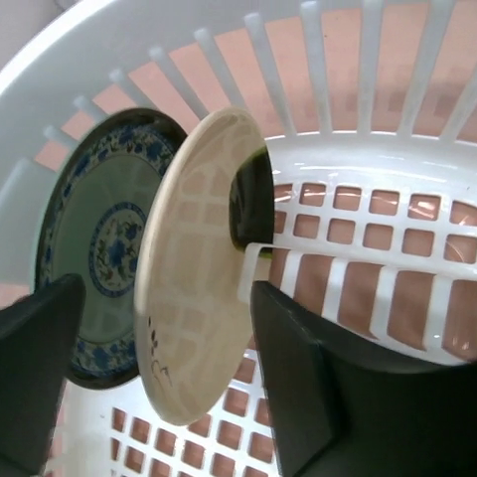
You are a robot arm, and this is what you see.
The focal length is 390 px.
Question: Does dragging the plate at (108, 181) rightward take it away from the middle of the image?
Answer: No.

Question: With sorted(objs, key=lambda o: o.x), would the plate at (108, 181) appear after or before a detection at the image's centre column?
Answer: Before.

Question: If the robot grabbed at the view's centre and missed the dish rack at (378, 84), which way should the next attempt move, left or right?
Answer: Right.

